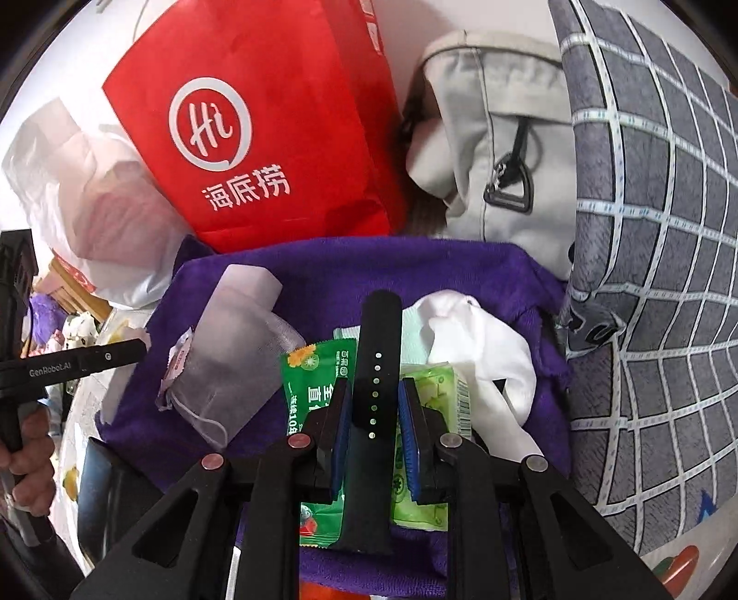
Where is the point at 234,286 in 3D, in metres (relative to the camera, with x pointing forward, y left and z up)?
(0.197, 0.107, 0.021)

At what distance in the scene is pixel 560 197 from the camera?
0.137m

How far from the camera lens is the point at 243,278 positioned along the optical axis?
201 millimetres

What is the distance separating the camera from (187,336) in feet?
0.645

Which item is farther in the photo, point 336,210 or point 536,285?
point 336,210

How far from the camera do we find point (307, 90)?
0.424 ft

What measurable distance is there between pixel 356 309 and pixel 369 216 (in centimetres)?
7.2

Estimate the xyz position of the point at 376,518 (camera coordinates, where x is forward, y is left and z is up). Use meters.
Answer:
(0.099, 0.000, -0.087)

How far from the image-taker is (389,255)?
0.655ft

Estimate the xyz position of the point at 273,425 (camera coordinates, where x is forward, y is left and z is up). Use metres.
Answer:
(0.169, 0.067, -0.073)

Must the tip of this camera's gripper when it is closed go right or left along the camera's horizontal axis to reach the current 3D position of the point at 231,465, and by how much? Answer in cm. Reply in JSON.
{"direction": "left", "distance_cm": 4.2}

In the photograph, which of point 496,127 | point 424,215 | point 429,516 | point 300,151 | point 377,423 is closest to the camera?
point 429,516

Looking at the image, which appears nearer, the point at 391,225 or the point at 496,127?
the point at 496,127

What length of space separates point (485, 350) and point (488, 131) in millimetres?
138

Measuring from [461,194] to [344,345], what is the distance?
0.437ft

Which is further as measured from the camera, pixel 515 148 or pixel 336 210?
pixel 336 210

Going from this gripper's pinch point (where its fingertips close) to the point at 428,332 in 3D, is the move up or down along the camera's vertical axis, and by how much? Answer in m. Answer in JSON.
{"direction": "up", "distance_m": 0.027}

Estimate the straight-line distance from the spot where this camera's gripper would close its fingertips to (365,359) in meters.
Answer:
0.017

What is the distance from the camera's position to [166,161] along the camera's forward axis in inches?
7.07

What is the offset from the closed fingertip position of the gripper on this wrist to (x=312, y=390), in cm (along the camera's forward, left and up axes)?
(2.9, 3.7, -0.8)

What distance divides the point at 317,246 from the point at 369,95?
0.122 m

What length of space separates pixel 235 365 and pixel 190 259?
0.578 ft

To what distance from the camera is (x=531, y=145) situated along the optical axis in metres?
0.132

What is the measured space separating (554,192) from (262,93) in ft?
0.637

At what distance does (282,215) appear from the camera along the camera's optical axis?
0.712 ft

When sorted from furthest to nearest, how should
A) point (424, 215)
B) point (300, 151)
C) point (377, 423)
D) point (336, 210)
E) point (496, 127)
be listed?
1. point (424, 215)
2. point (336, 210)
3. point (300, 151)
4. point (496, 127)
5. point (377, 423)

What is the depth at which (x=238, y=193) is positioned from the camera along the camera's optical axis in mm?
204
